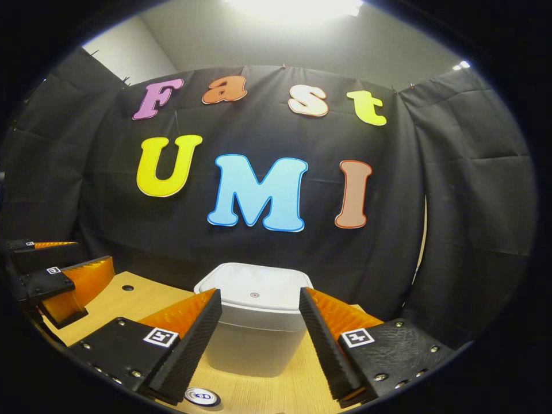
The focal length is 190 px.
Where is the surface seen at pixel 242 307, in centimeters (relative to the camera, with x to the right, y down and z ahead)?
(-4.3, 15.8, 21.6)

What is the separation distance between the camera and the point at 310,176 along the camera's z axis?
0.651m

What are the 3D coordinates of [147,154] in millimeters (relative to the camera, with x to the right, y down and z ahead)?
(-549, -264, 620)

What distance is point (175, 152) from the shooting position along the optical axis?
0.638m

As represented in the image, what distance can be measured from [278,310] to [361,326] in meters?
0.177

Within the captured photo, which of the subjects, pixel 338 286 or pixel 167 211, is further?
pixel 338 286

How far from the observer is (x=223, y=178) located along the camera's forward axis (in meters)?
0.632

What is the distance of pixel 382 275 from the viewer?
65.7 centimetres

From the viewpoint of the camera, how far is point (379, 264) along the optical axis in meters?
0.672

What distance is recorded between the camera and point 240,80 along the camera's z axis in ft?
2.254

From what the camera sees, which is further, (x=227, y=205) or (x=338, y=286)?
(x=338, y=286)

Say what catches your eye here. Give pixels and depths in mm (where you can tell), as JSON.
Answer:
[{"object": "pale wooden desktop", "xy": [145, 299], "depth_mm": 474}, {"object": "pop can", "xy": [202, 395]}, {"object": "white desktop garbage bin", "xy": [253, 322], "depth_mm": 211}]

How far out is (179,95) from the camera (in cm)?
66.1

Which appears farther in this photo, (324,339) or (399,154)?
(399,154)

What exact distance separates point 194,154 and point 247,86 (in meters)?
0.460

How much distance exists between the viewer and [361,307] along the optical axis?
66.7cm

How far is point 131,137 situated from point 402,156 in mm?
1278

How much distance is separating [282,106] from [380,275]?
3.047 feet
